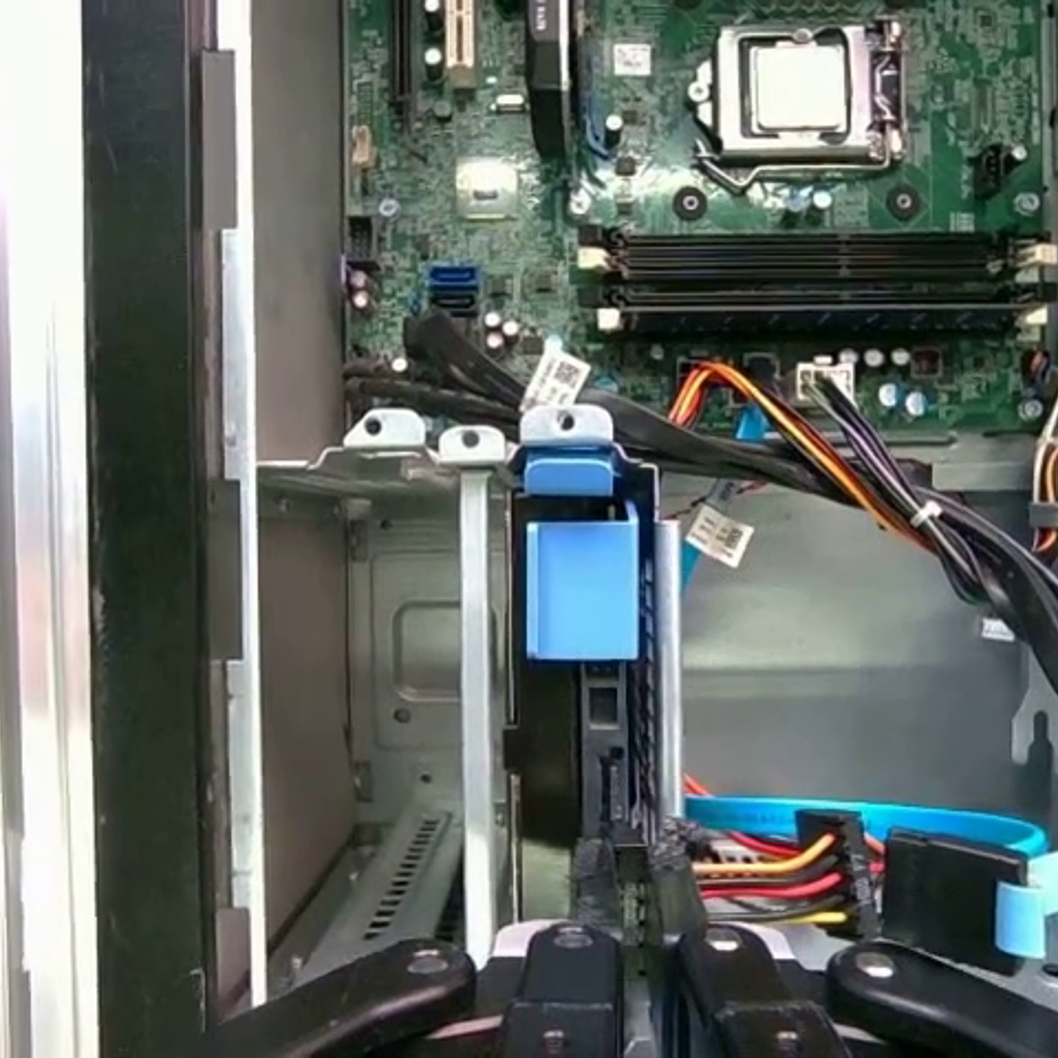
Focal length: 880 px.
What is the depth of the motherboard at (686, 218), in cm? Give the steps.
Real span ≈ 24.3 cm
Edge pixels: (349, 218), (1045, 218)
Apparent span = 1045 − 349 = 696 px
Depth = focal length × real span / apparent span = 880 × 24.3 / 696 = 30.7 cm
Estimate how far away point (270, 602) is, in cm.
23.0
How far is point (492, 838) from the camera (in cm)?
16.9
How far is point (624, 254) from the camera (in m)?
0.296
